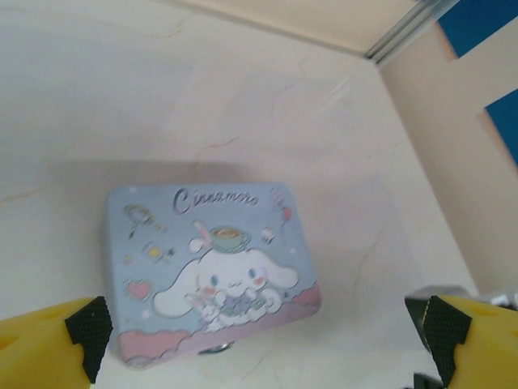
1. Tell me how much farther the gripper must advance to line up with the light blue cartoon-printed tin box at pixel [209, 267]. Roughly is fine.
132 mm.
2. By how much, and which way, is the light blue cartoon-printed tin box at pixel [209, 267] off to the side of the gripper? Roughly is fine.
Left: 42 mm.
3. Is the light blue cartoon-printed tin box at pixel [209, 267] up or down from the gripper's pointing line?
Down.
